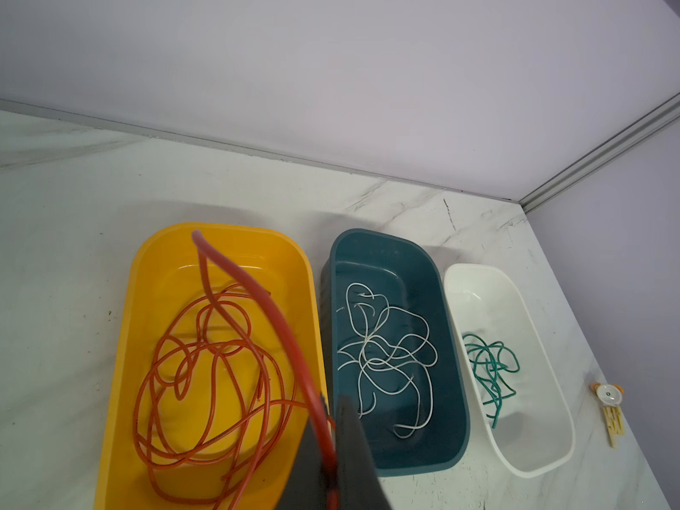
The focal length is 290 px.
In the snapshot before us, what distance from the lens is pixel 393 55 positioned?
370mm

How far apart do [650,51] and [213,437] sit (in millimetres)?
752

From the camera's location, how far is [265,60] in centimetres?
34.8

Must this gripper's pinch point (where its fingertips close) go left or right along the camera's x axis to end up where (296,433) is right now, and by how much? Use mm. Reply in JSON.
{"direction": "left", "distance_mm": 41}

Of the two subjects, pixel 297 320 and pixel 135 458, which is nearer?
pixel 135 458

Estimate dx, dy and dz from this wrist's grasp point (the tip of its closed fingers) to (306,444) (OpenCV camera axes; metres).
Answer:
(-0.006, -0.005, -0.022)

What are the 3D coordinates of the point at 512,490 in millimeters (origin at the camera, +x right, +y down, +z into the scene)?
(225, 287, 382)

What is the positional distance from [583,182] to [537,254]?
196 mm

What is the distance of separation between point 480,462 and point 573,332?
1.244 ft

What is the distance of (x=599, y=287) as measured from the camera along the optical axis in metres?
0.650

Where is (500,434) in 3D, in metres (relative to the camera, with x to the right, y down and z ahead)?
(0.222, 0.233, 0.405)

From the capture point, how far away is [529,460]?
0.362m

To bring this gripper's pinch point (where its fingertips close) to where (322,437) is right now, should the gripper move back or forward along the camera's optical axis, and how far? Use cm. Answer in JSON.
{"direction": "back", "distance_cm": 2.3}

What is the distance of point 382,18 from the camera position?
329 millimetres

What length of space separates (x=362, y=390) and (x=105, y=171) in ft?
1.262

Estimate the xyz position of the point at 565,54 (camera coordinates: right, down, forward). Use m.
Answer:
(0.324, -0.269, 0.414)

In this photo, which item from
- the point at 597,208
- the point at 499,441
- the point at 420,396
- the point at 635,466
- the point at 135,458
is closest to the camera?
the point at 135,458

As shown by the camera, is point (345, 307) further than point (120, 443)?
Yes

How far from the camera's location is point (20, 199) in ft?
0.916

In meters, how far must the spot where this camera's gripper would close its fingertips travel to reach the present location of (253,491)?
0.230

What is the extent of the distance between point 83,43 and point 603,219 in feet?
3.072

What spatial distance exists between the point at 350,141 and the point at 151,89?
288 mm

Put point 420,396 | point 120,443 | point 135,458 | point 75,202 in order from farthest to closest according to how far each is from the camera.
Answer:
point 420,396 → point 75,202 → point 135,458 → point 120,443

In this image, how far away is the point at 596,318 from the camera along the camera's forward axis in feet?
2.141

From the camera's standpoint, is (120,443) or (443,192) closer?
(120,443)

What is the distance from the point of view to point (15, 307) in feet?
0.805

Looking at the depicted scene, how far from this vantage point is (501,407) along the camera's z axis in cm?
41.9
